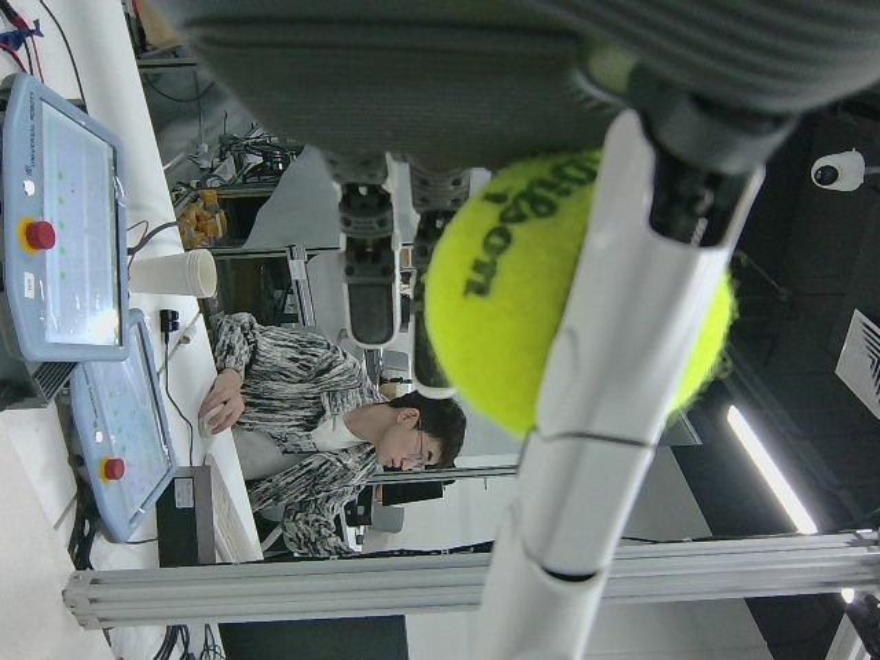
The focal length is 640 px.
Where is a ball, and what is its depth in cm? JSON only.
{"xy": [509, 250], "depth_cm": 10.8}
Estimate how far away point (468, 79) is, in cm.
9.1
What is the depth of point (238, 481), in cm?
152.4
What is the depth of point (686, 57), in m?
0.068
